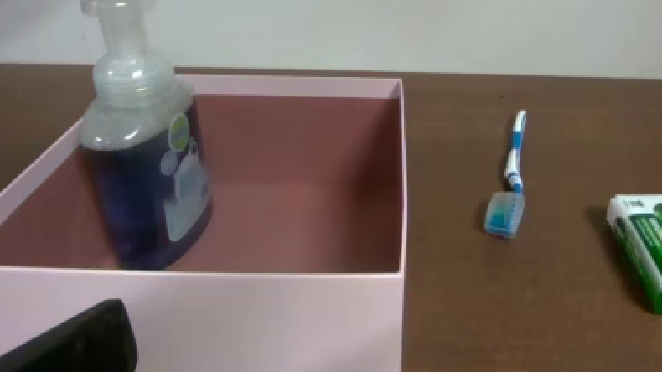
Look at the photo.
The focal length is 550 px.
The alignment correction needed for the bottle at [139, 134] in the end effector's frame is 14.1 cm to the left and 5.4 cm down.
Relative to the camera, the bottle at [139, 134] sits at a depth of 29.7 cm.
